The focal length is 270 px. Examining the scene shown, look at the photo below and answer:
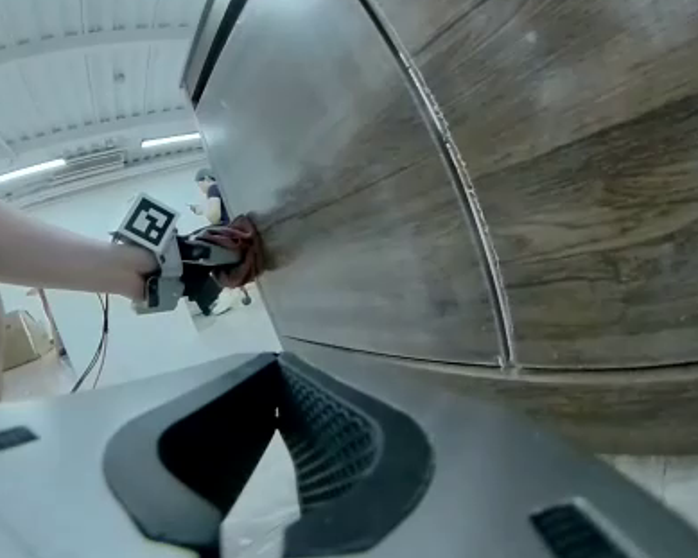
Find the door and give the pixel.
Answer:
(573,97)

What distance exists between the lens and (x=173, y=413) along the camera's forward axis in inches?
2.45

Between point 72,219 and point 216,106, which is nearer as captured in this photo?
point 216,106

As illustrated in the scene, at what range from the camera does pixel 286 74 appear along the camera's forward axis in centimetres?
23.2

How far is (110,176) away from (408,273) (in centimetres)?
515.8

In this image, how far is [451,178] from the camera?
0.19 m

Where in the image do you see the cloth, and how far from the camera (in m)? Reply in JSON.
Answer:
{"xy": [252, 250], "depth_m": 0.406}

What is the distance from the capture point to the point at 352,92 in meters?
0.20

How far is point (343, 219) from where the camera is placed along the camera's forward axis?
0.28 meters

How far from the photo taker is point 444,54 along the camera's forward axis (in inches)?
5.72

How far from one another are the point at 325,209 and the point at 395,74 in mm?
153

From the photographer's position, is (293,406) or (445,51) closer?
(293,406)

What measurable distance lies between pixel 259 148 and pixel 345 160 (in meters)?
0.15

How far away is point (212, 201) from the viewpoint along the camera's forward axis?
6.072 feet

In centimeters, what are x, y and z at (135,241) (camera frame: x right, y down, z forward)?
(-26.2, -3.8, 26.7)

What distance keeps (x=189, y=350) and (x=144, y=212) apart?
1.53 metres

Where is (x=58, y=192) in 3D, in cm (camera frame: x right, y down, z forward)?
(-441.9, -113.5, 251.8)

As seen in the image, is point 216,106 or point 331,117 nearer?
point 331,117

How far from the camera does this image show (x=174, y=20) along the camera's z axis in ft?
5.12
